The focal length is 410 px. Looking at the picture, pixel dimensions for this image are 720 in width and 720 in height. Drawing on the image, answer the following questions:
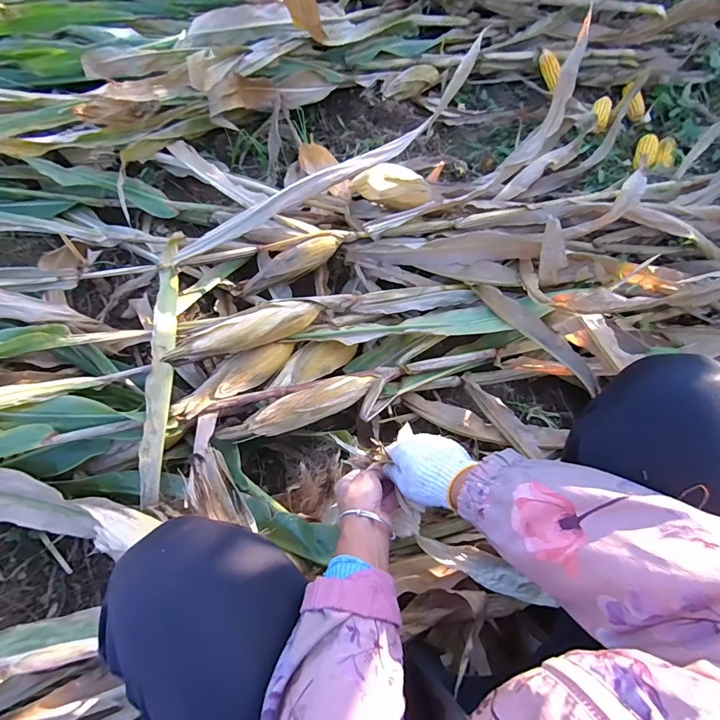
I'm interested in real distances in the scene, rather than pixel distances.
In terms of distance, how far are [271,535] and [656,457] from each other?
16.91 inches

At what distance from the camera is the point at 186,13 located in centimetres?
117.3

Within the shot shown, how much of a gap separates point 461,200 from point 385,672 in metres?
0.832

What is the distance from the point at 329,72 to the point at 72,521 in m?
1.208

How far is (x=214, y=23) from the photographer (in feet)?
3.269

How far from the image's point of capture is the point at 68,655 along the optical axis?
46.9cm

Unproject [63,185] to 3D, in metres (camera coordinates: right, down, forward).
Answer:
(-0.643, -0.379, 0.890)

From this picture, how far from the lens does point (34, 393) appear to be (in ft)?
2.129

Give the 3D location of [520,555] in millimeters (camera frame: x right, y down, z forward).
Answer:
(134, 163, 342)

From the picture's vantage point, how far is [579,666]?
0.747ft

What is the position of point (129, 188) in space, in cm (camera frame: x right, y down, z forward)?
(-51.1, -38.0, 90.9)

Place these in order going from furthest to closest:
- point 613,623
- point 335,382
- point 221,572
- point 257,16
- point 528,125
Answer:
point 528,125 → point 257,16 → point 335,382 → point 221,572 → point 613,623

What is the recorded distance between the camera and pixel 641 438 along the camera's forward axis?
34.5 centimetres

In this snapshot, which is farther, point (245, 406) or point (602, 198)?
point (602, 198)

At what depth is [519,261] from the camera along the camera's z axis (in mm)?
853

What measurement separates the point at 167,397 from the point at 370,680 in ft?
1.655

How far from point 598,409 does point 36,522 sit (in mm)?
784

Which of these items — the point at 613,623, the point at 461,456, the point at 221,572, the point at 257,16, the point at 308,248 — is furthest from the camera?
the point at 257,16

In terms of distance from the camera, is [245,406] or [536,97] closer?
[245,406]

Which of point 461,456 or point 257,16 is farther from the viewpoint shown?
point 257,16

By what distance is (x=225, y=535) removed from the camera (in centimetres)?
37.5

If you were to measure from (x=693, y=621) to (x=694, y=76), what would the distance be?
1656 mm

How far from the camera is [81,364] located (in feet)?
2.644
